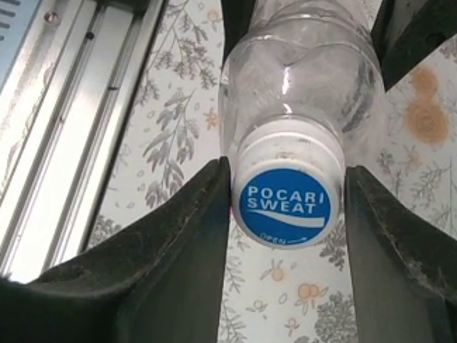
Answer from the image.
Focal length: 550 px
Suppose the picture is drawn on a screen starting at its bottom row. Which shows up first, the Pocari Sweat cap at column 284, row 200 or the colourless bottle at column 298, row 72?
the Pocari Sweat cap
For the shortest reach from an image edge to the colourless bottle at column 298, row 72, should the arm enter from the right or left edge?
right
